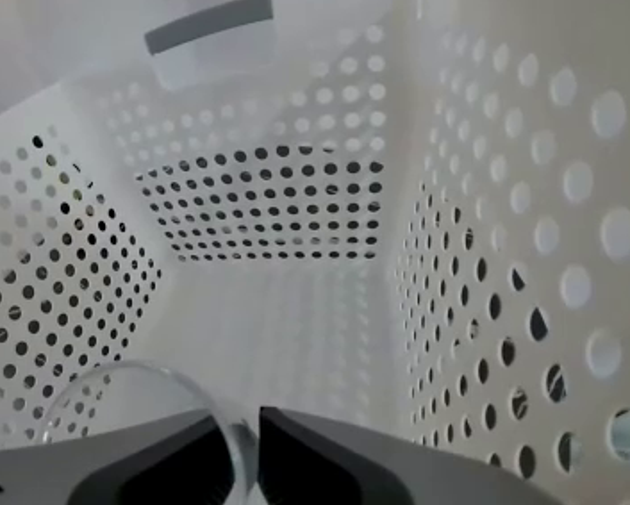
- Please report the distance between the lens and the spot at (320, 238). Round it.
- About 0.23m.
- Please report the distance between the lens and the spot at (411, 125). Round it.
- About 0.16m.
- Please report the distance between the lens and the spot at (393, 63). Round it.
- About 0.14m.
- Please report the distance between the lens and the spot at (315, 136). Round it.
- About 0.17m.
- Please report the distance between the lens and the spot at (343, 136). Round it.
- About 0.17m.
